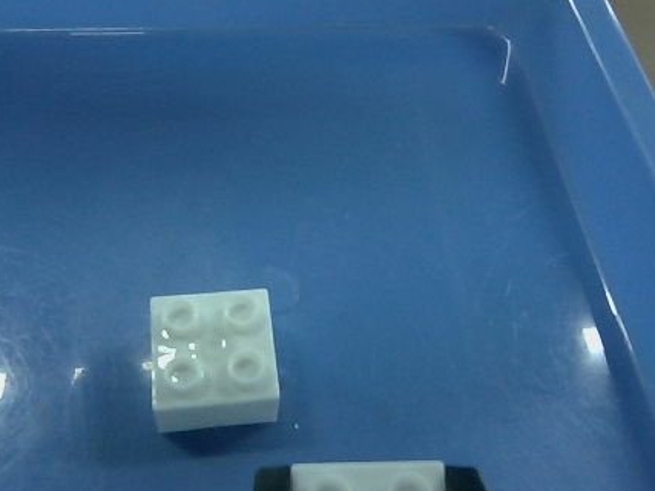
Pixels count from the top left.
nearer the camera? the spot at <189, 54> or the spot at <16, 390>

the spot at <16, 390>

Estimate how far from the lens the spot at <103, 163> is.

~23.5 centimeters

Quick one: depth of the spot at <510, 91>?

~27.4 centimeters

